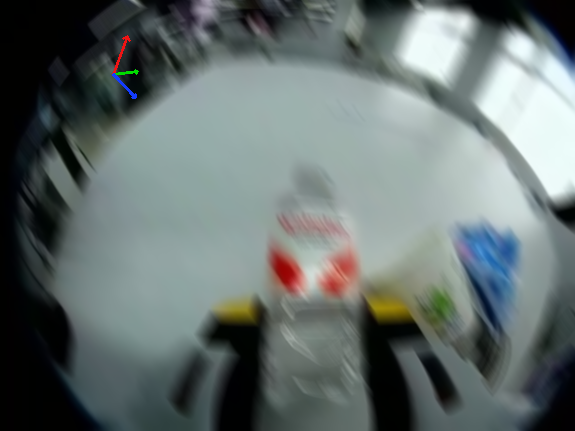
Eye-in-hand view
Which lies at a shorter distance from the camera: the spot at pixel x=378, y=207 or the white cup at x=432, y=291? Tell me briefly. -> The white cup at x=432, y=291 is nearer the lens.
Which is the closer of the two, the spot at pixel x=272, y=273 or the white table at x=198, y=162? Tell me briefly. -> It's the spot at pixel x=272, y=273.
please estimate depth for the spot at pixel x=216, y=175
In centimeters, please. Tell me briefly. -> The depth is 18.6cm.
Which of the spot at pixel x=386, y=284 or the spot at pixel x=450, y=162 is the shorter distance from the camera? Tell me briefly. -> the spot at pixel x=386, y=284
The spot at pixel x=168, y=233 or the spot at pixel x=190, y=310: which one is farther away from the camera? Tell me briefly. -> The spot at pixel x=168, y=233 is further.
